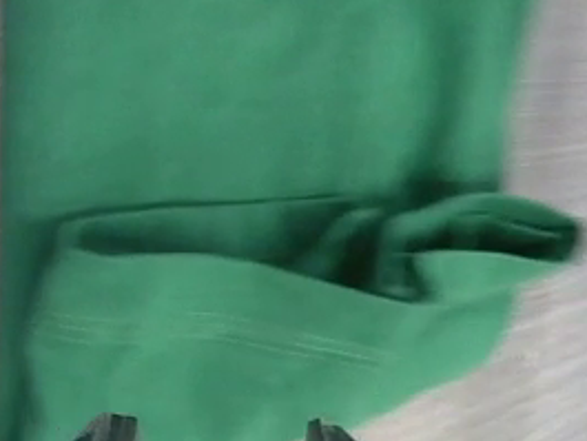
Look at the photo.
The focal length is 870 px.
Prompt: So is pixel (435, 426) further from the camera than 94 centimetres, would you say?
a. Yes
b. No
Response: b

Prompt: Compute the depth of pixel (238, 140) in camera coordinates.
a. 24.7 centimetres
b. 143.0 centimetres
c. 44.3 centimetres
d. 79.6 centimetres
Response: a

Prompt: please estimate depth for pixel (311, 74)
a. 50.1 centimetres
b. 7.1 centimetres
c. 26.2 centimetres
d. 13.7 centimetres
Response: c

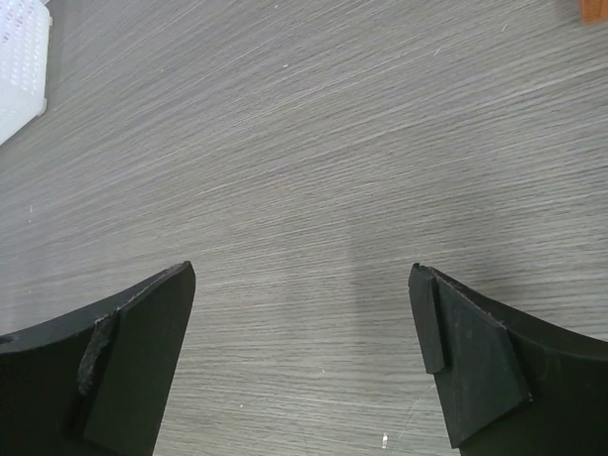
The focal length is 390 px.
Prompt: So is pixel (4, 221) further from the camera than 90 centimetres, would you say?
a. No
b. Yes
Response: a

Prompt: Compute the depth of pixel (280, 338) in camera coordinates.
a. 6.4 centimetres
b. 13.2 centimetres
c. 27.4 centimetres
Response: c

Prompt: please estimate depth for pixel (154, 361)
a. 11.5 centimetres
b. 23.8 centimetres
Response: a

